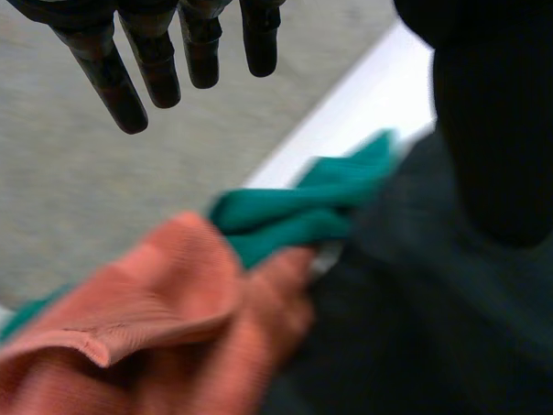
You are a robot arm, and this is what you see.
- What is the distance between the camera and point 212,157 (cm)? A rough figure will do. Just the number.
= 63
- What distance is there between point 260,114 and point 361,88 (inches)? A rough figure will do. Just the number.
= 7
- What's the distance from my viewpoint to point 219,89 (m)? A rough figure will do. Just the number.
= 0.62
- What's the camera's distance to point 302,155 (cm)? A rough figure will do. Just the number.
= 55
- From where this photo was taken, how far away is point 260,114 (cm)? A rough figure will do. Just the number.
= 65
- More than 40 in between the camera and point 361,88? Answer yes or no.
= No
